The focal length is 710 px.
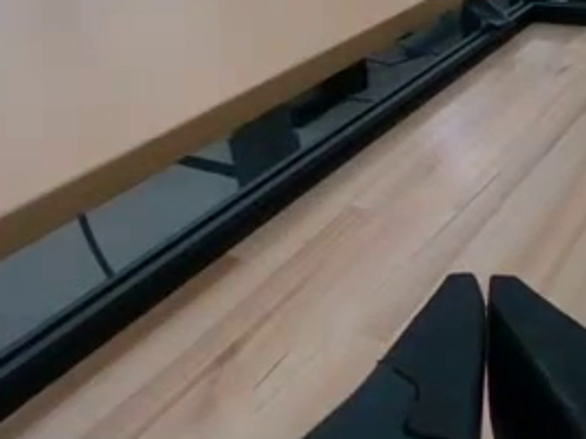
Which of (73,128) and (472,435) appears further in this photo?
(73,128)

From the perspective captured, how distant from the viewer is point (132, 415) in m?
0.338

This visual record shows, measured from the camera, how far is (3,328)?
434 mm

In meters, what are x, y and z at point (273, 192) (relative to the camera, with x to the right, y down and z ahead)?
(-0.011, -0.018, 0.478)

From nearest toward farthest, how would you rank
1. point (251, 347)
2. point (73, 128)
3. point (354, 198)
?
point (251, 347) < point (354, 198) < point (73, 128)

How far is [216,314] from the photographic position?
1.285 ft

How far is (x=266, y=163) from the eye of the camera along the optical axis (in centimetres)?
56.1

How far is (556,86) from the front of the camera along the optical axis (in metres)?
0.586

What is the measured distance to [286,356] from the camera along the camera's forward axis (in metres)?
0.351

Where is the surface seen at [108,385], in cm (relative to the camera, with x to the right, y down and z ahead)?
(-8.4, 7.7, 36.0)

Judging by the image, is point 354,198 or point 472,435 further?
point 354,198

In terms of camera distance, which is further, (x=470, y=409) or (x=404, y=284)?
(x=404, y=284)

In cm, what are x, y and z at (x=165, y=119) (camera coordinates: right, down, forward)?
(-9.2, -7.5, 55.7)

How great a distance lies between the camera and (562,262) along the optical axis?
36.9 centimetres

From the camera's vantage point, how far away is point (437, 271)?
38.5 centimetres

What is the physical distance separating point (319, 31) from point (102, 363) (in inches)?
16.96

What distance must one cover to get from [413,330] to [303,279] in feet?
1.054

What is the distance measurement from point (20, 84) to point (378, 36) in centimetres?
33.1

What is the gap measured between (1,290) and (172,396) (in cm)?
16.8

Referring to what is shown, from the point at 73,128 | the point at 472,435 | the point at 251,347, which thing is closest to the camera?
the point at 472,435

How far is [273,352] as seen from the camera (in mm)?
357

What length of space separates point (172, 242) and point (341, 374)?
0.151 metres

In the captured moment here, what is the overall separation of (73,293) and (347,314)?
0.172 meters
